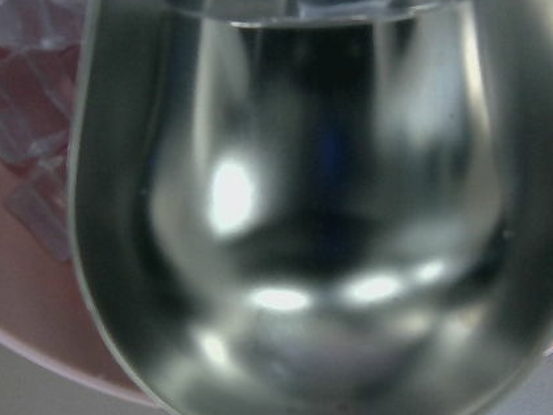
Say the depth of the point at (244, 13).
around 13.0 centimetres
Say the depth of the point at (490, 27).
around 12.8 centimetres
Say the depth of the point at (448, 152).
around 12.9 centimetres
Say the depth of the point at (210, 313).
around 12.2 centimetres
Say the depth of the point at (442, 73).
around 13.0 centimetres
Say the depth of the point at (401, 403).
around 11.2 centimetres
